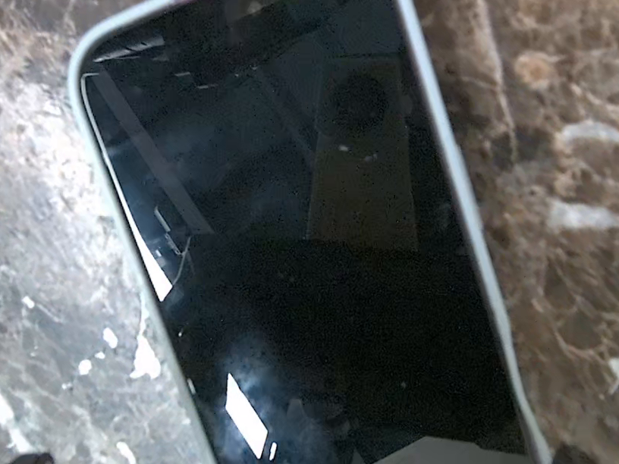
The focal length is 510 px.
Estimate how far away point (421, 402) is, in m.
0.119
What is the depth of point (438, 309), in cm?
11.4
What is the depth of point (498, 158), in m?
0.112
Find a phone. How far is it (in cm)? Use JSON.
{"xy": [256, 92], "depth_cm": 10.7}
